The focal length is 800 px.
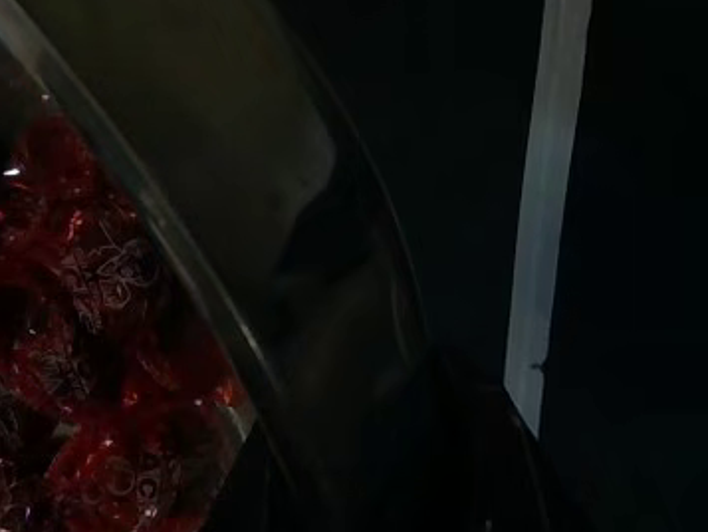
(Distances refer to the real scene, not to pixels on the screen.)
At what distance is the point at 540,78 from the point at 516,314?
0.190 m

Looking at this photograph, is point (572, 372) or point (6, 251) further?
point (572, 372)

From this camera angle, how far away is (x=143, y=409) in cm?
14.5

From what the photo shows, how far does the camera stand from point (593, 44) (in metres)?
0.592

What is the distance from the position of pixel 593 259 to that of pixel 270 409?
23.58 inches

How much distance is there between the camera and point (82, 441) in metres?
0.153

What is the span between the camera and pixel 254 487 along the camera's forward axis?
7.0 cm

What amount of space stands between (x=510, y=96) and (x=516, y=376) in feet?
0.758

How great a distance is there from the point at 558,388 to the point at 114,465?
557mm

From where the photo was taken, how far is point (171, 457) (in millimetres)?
151

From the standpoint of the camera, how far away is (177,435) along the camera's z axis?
0.149 metres

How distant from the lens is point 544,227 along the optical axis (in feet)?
2.089

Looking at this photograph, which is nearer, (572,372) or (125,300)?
(125,300)

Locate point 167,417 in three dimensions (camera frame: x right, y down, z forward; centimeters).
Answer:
(-3.5, 2.8, 14.6)

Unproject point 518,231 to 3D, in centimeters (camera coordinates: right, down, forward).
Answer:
(13.3, -2.7, 64.7)

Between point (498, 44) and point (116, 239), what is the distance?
1.771ft

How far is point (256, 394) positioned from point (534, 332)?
2.035 feet

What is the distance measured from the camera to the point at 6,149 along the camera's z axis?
141 mm

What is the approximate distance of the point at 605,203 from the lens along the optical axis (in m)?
0.614

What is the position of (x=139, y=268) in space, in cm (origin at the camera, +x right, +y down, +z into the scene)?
(-3.5, 0.1, 12.9)

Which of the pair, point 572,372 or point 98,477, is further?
point 572,372
